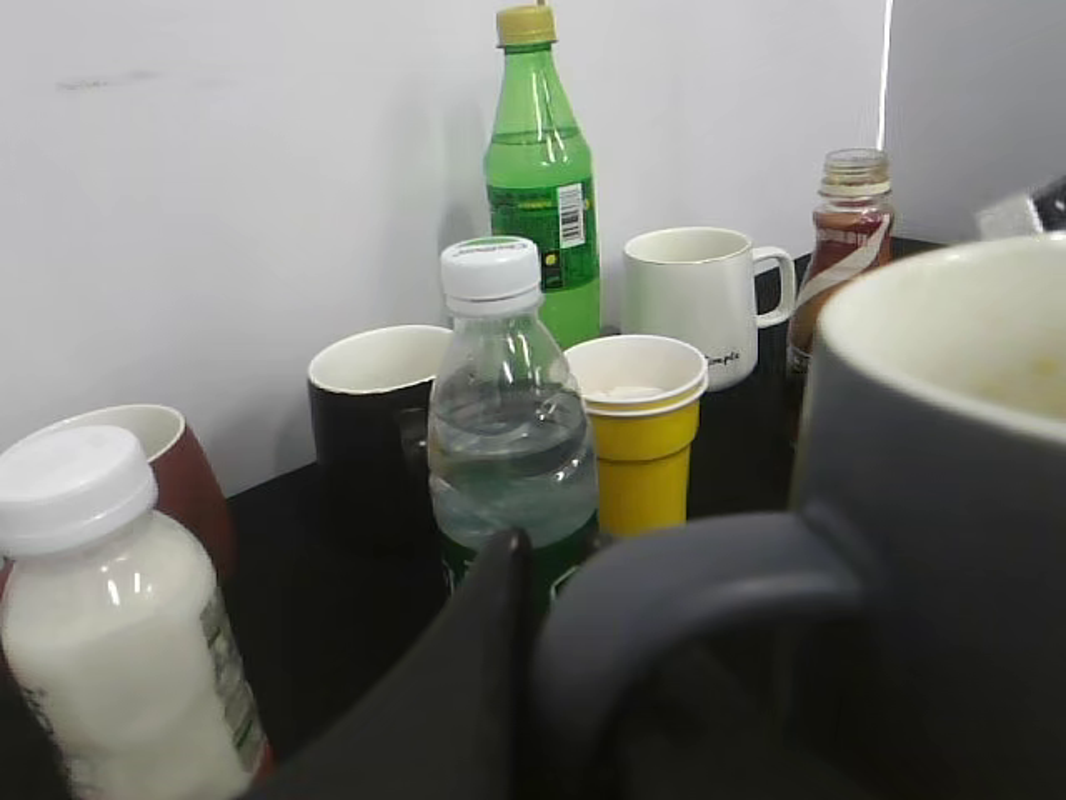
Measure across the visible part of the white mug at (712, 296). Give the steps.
Real size ≈ 10.2 cm
Edge pixels: (630, 241), (758, 327)
Size in the image = √((758 − 630)² + (327 − 241)²) = 154 px
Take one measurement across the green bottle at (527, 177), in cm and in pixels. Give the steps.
Real size ≈ 5.6 cm
Edge pixels: (488, 181), (590, 173)
Size in the image = √((590 − 488)² + (181 − 173)²) = 102 px
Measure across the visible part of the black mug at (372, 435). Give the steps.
Real size ≈ 11.2 cm
Edge pixels: (364, 547), (381, 329)
Size in the image = √((381 − 364)² + (547 − 329)²) = 219 px
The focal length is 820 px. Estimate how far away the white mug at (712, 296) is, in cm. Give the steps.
Depth = focal length × real size ÷ size in the image = 820 × 10.2 ÷ 154 = 54.3 cm
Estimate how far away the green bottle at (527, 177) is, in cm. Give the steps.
Depth = focal length × real size ÷ size in the image = 820 × 5.6 ÷ 102 = 45.0 cm
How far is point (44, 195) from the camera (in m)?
0.37
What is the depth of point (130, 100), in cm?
37.9
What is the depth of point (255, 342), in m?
0.45
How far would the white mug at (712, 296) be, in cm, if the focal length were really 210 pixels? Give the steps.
Depth = focal length × real size ÷ size in the image = 210 × 10.2 ÷ 154 = 13.9 cm
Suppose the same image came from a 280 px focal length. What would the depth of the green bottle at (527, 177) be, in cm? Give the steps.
Depth = focal length × real size ÷ size in the image = 280 × 5.6 ÷ 102 = 15.4 cm
